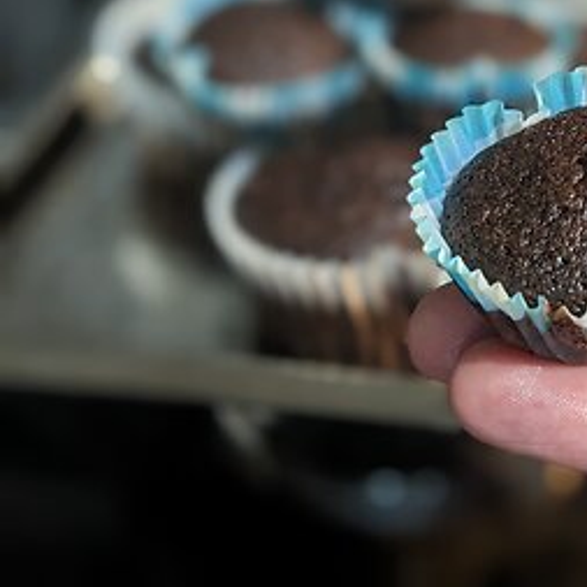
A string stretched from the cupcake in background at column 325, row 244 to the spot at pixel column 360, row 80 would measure 6.8 centimetres.
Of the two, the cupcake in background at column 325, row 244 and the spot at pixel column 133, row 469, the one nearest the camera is the cupcake in background at column 325, row 244.
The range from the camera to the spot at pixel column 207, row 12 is 48.3 centimetres.
